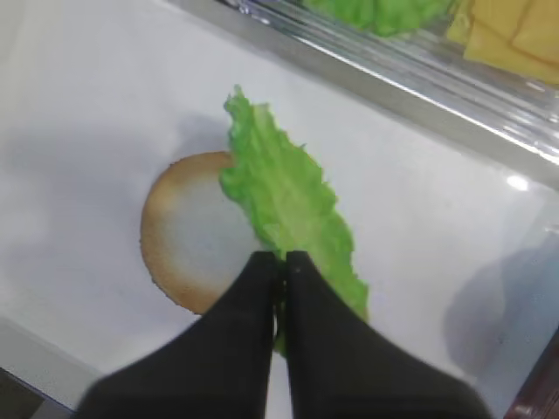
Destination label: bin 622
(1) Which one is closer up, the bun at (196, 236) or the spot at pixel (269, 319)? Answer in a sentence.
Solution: The spot at pixel (269, 319) is in front.
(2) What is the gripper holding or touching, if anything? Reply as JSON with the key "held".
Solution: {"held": "green lettuce leaf"}
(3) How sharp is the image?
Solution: The image is somewhat soft, and the gripper at the bottom is dark and blurry.
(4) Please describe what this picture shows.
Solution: A dark gripper is at a frilly green lettuce leaf that partly covers a round, pale bun with a brown edge on a white surface, with more lettuce and yellow slices in a container at the top.
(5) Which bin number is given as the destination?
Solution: Bin 622
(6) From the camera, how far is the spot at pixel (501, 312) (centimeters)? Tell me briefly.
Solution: 24.5 cm from the camera.
